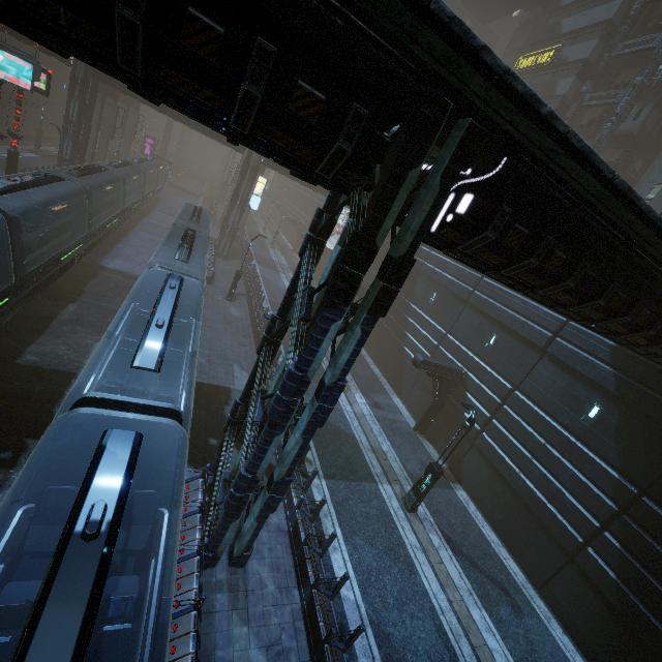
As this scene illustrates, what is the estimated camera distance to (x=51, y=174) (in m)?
16.5

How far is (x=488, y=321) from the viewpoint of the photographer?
761 inches

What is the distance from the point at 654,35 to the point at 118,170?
45345mm

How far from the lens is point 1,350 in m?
13.7

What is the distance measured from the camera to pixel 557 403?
15.0 m

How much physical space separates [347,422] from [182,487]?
9.73 metres

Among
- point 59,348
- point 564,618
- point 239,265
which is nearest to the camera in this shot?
point 564,618

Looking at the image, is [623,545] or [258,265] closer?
[623,545]

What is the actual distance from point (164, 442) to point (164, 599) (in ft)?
9.78

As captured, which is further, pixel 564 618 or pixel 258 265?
pixel 258 265

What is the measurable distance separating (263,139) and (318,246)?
11.9 ft

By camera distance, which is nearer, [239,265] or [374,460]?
[374,460]

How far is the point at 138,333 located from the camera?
10648 mm

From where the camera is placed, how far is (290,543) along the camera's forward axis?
10.8 meters

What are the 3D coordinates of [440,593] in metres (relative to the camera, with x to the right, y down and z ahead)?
(3.84, 9.23, 11.65)

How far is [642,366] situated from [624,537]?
20.3 ft

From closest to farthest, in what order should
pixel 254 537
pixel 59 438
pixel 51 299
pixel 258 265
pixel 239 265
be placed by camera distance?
pixel 59 438 → pixel 254 537 → pixel 51 299 → pixel 239 265 → pixel 258 265

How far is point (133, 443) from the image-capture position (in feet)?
18.2

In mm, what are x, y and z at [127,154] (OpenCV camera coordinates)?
(-27172, -23577, 44250)

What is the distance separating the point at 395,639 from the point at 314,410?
789 centimetres

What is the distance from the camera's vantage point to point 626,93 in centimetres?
2619

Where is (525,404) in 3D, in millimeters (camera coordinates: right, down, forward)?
(9402, 3566, 15961)

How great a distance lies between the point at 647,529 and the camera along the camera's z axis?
11320 mm
